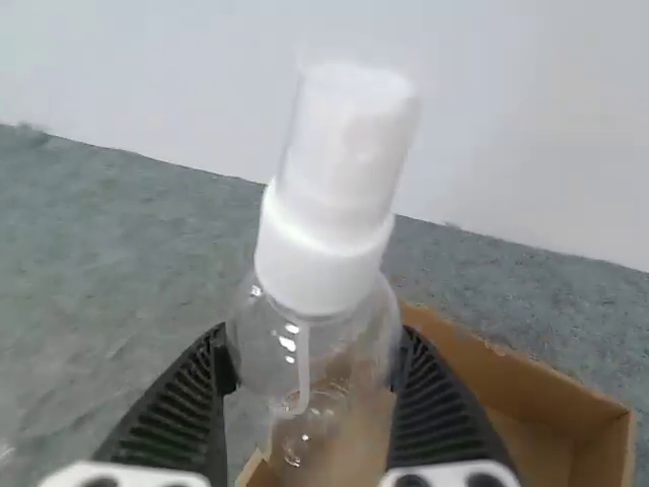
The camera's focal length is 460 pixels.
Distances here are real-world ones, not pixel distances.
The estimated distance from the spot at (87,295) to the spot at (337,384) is 0.369 m.
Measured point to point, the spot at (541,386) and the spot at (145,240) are 0.376 m apart.
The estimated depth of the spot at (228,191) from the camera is 0.519 m.
